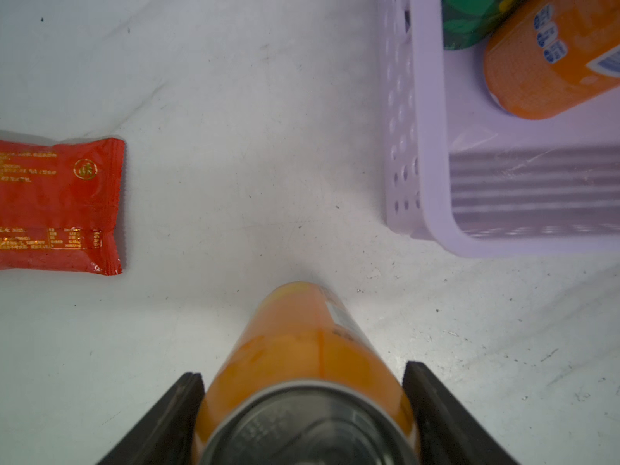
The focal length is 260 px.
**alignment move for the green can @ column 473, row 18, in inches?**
Right: 4.1 inches, then up: 4.8 inches.

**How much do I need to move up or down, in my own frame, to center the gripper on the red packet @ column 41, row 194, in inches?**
Up: 1.4 inches.

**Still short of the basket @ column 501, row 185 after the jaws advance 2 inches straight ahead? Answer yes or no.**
Yes.

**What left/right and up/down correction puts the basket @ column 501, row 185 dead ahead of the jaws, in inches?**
Right: 5.4 inches, then up: 1.5 inches.

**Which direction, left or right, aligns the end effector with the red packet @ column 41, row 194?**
Left.

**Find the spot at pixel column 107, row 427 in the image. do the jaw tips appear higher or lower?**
Higher.

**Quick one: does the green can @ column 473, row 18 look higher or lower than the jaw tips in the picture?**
Higher.

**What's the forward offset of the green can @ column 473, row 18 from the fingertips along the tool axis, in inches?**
4.7 inches.

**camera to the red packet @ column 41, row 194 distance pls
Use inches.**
6.2 inches.

